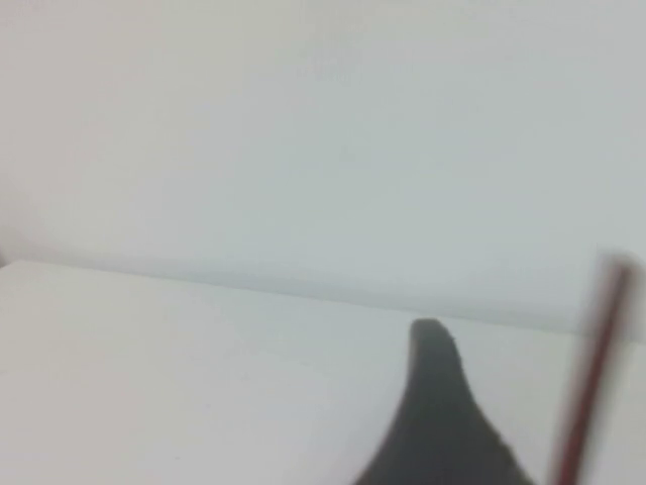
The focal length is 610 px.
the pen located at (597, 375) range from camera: 17.5 inches
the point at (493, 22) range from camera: 16.8 inches
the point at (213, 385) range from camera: 19.1 inches
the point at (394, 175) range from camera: 20.1 inches
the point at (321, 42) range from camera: 18.7 inches
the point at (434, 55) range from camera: 17.7 inches
